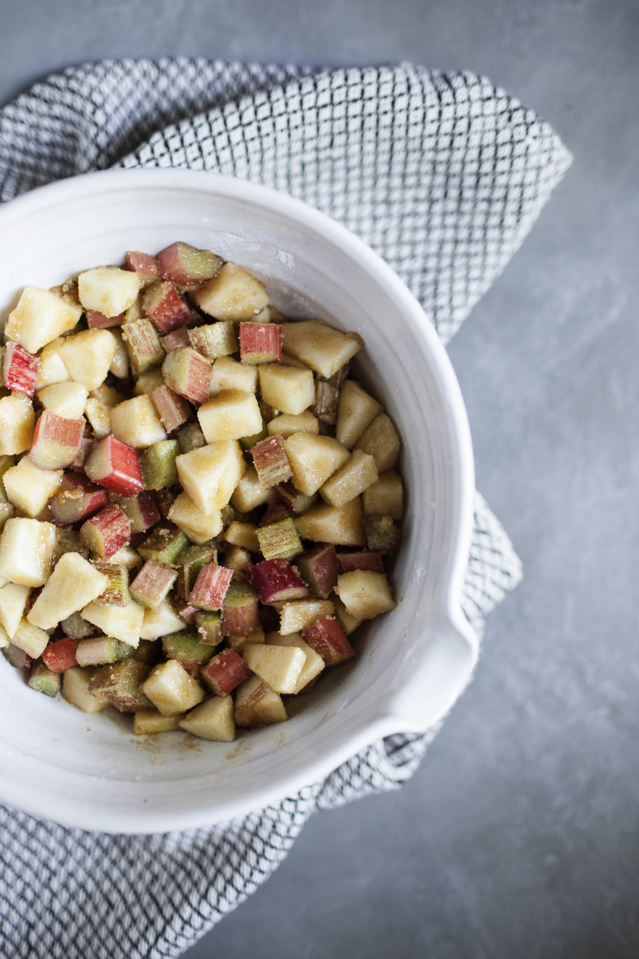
- How wide is the pale yellow apple chunk at (320, 345), for grasping purposes?
- 19 mm
- Can you estimate how wide the red rhubarb skin at (276, 581) actually is?
- 19 mm
- i wonder if the chopped rhubarb piece at (188, 264) is wider than 30 mm
Yes or no?
- no
